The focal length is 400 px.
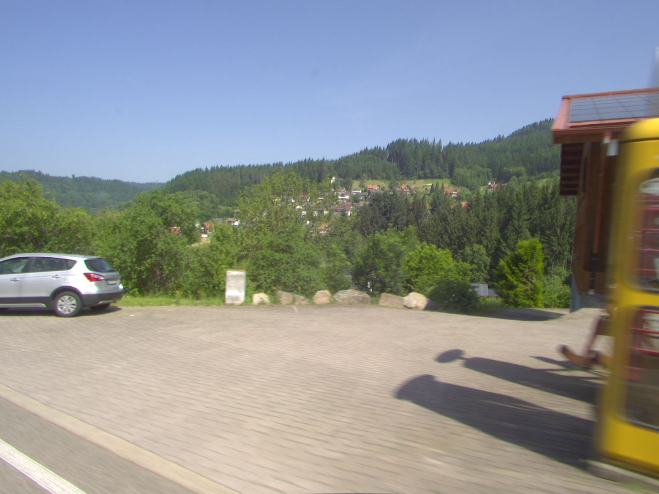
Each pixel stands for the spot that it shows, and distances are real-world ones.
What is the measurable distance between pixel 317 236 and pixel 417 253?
11.9m

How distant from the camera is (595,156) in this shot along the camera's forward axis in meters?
14.4

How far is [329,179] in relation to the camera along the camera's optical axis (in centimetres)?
3604

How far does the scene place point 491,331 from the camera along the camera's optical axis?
9692mm

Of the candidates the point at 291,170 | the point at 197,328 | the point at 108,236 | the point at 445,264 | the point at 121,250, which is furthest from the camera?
the point at 291,170

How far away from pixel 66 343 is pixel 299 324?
15.2 feet

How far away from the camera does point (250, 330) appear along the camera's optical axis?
8.91 meters

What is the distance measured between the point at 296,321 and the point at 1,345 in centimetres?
577

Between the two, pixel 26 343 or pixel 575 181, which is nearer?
pixel 26 343

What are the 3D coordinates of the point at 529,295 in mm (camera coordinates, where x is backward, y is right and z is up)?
(-34763, 17630, -4105)

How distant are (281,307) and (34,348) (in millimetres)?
7004

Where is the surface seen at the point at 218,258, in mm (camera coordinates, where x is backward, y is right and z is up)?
(-25711, -6947, -696)

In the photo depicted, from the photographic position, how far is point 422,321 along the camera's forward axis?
10836mm

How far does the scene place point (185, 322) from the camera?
1001cm

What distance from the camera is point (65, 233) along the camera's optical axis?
22.3 metres

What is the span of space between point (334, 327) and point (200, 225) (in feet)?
45.7

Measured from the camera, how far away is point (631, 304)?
259 cm

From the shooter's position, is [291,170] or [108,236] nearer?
[108,236]

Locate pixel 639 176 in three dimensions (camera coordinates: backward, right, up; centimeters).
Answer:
(-258, 205, 45)

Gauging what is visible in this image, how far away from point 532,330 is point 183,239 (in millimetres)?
16588

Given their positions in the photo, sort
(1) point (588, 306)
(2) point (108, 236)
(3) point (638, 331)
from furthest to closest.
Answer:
(2) point (108, 236) > (1) point (588, 306) > (3) point (638, 331)

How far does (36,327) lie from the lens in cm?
913

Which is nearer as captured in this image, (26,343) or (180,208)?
(26,343)
